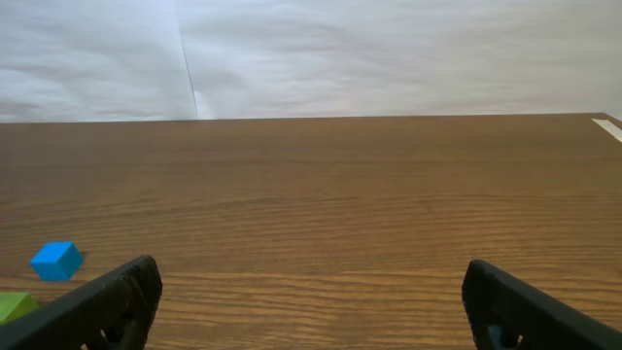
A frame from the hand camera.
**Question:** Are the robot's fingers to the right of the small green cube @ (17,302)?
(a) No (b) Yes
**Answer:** b

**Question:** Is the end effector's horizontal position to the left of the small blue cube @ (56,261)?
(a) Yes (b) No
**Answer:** b

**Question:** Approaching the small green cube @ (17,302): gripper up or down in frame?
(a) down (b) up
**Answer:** a

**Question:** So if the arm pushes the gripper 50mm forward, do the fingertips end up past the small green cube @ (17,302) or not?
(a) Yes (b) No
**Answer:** b

